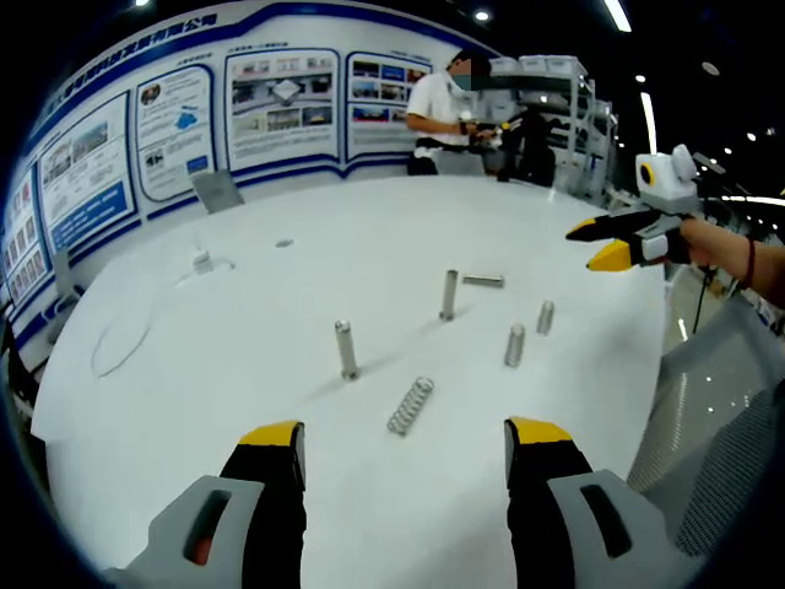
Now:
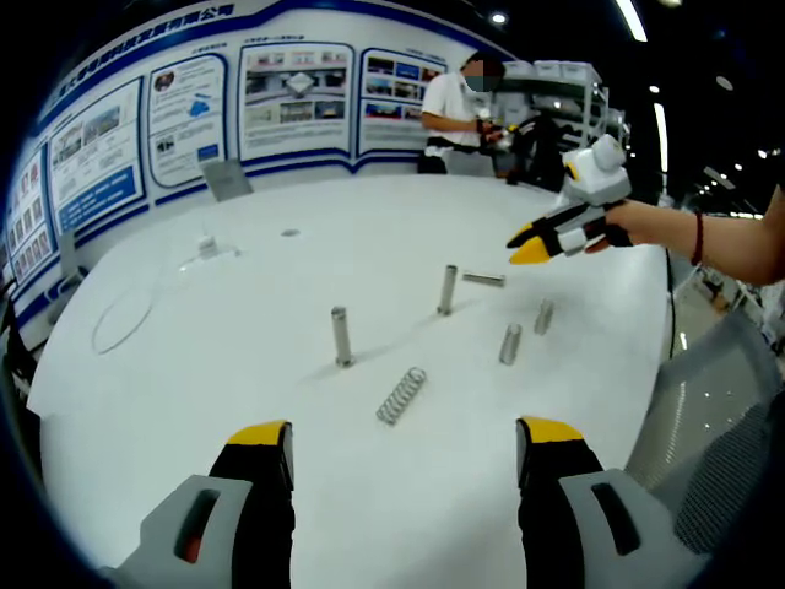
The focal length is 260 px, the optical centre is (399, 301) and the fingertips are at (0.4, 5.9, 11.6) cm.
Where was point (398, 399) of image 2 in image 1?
[408, 409]
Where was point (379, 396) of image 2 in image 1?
[388, 408]
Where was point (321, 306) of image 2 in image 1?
[322, 318]
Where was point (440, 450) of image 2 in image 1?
[452, 458]
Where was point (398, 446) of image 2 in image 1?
[408, 455]
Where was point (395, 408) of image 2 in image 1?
[405, 418]
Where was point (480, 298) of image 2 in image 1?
[480, 301]
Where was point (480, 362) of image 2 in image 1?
[485, 366]
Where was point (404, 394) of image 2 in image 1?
[413, 404]
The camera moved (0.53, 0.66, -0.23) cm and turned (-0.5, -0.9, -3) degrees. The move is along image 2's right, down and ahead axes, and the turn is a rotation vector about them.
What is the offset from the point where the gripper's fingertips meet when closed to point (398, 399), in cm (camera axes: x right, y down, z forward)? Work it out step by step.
Same point in image 1: (408, 409)
Lens distortion: small
With the camera's turn undone = (408, 409) rotated by (0.5, 0.9, 3) degrees = (406, 407)
Parallax in x = 406 - 398 = 8 px, too small to triangulate
Depth ~ 19.0 cm
Right of the camera ~ -0.1 cm
Down from the camera ~ 7.5 cm
From the fingertips = (right, down, depth) - fingertips = (-0.1, 7.5, 19.0) - (0.4, 5.9, 11.6) = (-0.5, 1.6, 7.4) cm
Would the fingertips close on that exact spot? no
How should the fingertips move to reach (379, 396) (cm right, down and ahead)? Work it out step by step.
Same point in image 1: (388, 408)
Lens distortion: small
With the camera's turn undone = (388, 408) rotated by (0.5, 0.9, 3) degrees = (387, 405)
Parallax in y = 405 - 396 = 9 px, too small to triangulate
Depth ~ 19.9 cm
Right of the camera ~ -1.6 cm
Down from the camera ~ 7.7 cm
From the fingertips = (right, down, depth) - fingertips = (-1.6, 7.7, 19.9) - (0.4, 5.9, 11.6) = (-2.0, 1.8, 8.3) cm
Would the fingertips close on that exact spot? no
